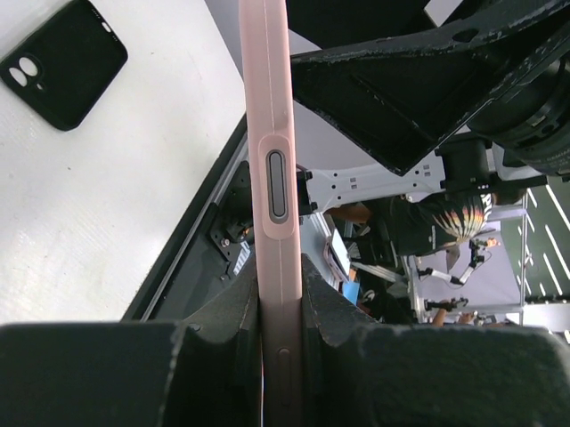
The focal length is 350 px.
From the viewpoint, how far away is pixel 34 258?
302 millimetres

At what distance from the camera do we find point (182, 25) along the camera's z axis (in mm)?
547

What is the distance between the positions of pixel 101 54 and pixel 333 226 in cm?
82.3

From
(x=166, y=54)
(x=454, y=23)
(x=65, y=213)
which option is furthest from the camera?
(x=166, y=54)

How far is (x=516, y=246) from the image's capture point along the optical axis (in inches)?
149.26

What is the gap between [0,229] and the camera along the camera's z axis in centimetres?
28.1

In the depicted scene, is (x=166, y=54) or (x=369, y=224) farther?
(x=369, y=224)

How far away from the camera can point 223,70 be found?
2.128ft

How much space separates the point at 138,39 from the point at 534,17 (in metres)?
0.47

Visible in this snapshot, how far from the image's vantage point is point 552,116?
0.640 feet

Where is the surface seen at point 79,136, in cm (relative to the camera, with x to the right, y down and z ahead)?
(-21.5, -8.6, 35.9)

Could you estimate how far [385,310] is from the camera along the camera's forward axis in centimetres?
337.2

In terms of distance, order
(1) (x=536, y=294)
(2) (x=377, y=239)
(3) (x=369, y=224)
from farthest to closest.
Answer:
(1) (x=536, y=294) > (3) (x=369, y=224) > (2) (x=377, y=239)

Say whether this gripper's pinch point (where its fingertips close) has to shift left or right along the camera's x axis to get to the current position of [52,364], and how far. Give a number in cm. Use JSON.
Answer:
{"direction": "left", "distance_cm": 2.0}

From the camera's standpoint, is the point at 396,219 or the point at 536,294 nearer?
the point at 396,219

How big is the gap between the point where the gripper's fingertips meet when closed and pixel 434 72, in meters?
0.10

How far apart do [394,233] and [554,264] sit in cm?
327.1

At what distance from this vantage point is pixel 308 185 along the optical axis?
0.52 meters

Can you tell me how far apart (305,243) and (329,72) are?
0.75 meters

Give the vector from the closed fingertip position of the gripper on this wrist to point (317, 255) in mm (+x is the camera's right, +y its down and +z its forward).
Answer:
(85, 84, 814)

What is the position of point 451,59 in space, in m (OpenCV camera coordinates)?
(0.070, -0.068, 0.147)

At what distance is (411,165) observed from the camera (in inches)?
6.92

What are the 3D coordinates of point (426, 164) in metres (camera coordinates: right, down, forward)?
(0.197, -0.078, 0.493)

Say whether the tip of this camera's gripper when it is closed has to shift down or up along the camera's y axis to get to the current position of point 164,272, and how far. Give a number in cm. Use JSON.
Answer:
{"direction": "down", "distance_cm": 5.2}

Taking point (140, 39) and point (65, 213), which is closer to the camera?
point (65, 213)

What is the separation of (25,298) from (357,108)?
307 millimetres

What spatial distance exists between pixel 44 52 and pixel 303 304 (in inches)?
15.06
